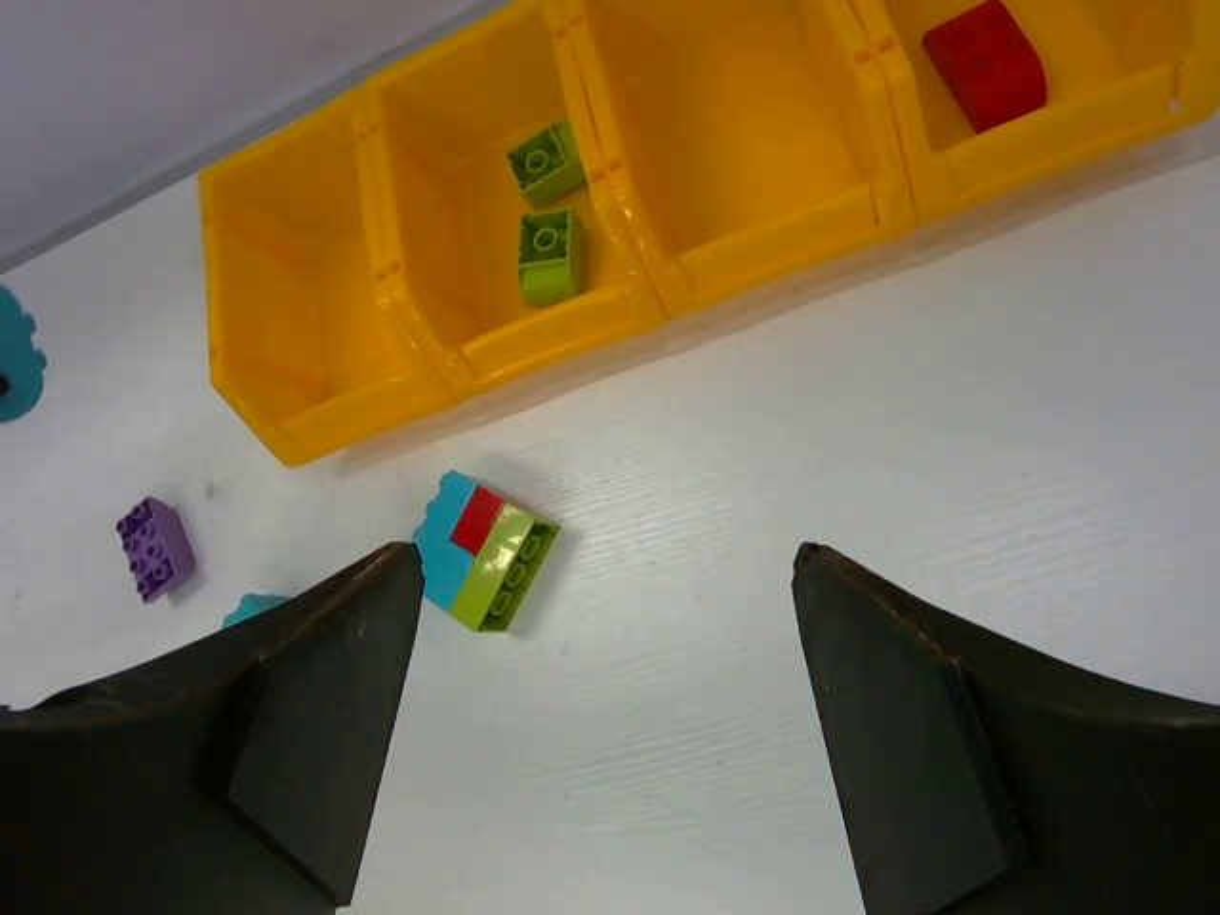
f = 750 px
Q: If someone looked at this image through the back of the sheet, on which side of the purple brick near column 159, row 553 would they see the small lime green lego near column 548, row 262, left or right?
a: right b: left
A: b
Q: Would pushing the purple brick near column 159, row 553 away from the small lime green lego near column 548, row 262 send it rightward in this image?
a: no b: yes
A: a
